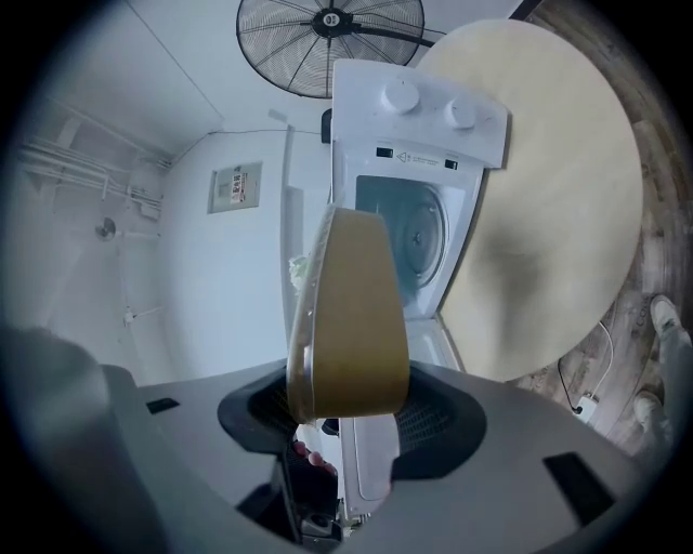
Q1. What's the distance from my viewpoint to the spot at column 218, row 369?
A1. approximately 1.276 m

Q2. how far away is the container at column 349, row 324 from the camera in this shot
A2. approximately 0.079 m

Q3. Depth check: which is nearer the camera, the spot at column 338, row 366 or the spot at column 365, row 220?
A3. the spot at column 338, row 366

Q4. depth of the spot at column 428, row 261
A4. approximately 0.358 m

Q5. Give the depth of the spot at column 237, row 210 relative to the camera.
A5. approximately 1.187 m

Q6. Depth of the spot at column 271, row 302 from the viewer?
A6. approximately 1.270 m

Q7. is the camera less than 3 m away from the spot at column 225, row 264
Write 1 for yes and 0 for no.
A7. 1

